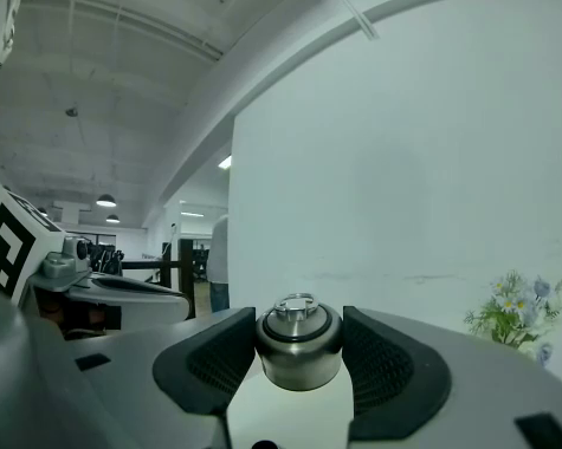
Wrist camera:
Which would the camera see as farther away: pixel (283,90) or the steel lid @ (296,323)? Pixel (283,90)
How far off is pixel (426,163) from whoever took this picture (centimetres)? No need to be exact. About 38 cm
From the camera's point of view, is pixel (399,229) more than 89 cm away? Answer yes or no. No
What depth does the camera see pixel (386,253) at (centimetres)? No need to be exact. About 45 cm
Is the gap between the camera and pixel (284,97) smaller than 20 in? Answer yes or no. No
